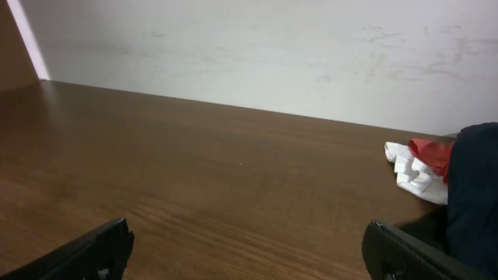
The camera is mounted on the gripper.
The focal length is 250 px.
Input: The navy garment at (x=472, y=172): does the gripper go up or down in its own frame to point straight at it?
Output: Move the gripper down.
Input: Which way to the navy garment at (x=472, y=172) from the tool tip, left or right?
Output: Right, no doubt.
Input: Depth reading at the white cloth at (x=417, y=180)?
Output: 0.381 metres from the camera.
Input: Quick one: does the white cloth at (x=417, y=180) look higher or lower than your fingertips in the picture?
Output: The white cloth at (x=417, y=180) is higher in the picture.
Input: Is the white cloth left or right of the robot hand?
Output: My answer: right.
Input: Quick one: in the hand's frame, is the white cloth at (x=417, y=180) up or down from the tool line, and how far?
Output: Move 0.143 metres down.
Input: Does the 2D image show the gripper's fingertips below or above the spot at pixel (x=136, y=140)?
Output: The gripper's fingertips appear below the spot at pixel (x=136, y=140) in the 2D image.
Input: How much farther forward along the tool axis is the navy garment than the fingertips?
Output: Approximately 0.206 metres.
